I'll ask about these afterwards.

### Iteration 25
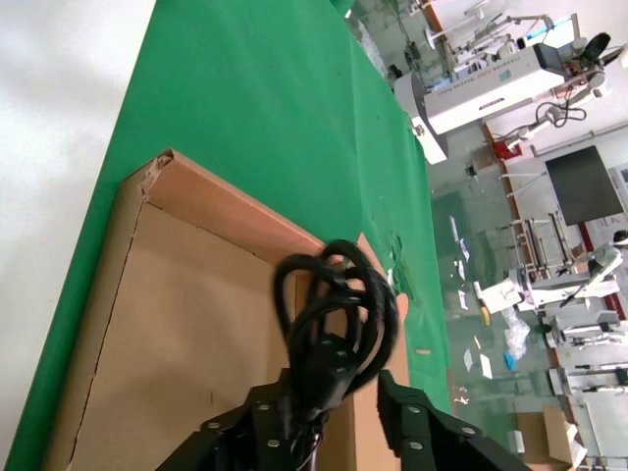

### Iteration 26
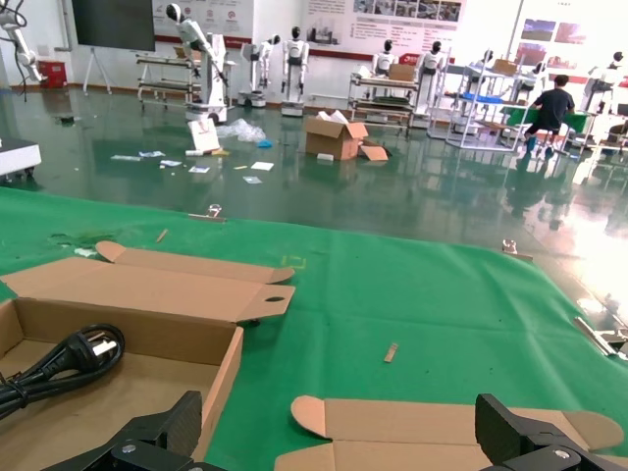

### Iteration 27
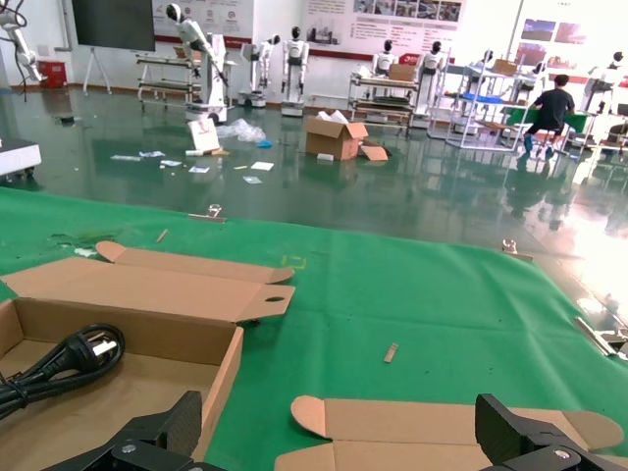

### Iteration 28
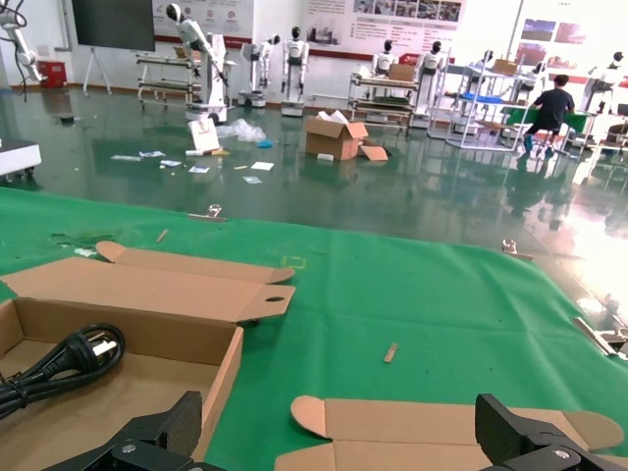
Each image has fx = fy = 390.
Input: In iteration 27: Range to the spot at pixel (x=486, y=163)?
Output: 4.474 m, roughly.
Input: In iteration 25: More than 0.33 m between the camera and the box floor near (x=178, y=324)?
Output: No.
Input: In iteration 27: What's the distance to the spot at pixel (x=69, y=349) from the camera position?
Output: About 0.338 m from the camera.
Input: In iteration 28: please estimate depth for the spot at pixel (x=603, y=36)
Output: 4.848 m or so.
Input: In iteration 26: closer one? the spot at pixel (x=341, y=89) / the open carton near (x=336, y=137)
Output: The closer one is the open carton near (x=336, y=137).
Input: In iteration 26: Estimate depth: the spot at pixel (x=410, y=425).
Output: That's 0.351 m.
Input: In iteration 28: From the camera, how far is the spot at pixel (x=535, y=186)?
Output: Depth: 4.008 m.
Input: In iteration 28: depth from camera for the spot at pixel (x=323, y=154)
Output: Around 4.287 m.
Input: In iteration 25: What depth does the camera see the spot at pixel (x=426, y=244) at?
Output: Close to 0.678 m.
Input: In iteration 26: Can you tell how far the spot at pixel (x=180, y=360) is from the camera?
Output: About 0.403 m from the camera.
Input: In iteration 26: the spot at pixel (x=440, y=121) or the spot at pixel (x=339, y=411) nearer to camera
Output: The spot at pixel (x=339, y=411) sits closer.
